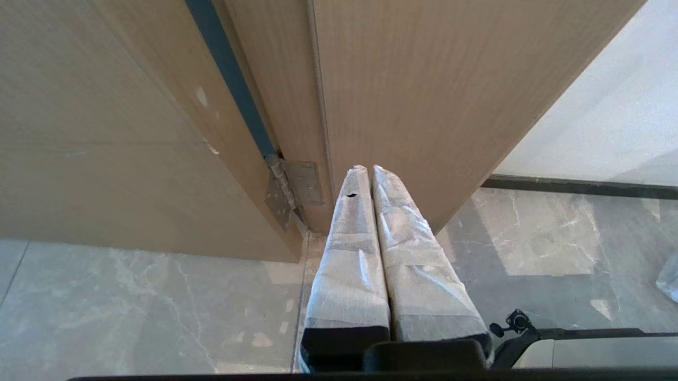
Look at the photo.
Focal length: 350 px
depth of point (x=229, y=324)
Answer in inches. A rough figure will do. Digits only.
26

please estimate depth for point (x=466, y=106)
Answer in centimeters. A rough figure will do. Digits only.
28

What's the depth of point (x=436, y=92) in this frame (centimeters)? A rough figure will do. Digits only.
27

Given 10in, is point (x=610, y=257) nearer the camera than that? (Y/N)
N

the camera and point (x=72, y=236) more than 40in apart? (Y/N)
N

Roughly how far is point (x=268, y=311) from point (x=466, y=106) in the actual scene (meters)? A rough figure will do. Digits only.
0.55

